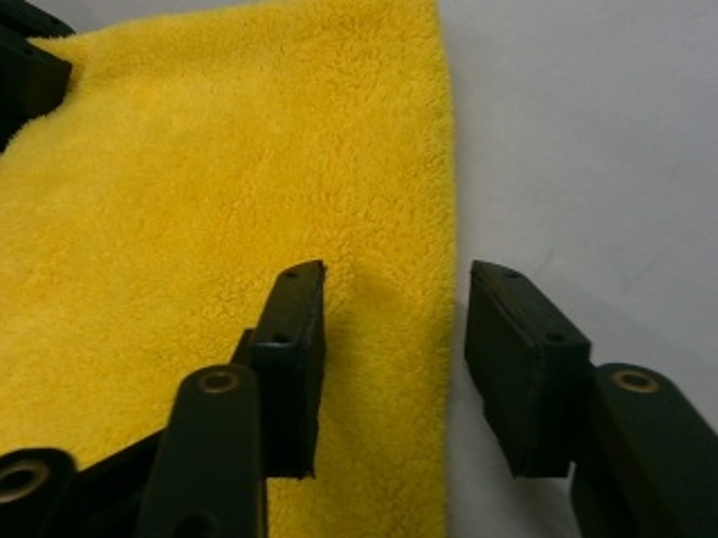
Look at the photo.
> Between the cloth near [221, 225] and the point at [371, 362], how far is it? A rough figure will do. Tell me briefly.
Roughly 5cm.
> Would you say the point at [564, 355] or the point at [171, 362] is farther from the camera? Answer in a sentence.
That would be the point at [171, 362].
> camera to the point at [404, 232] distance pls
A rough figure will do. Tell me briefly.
12cm or so.
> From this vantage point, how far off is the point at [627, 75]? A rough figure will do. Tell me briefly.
Depth: 14cm.
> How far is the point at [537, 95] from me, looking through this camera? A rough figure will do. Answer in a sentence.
Its depth is about 14cm.
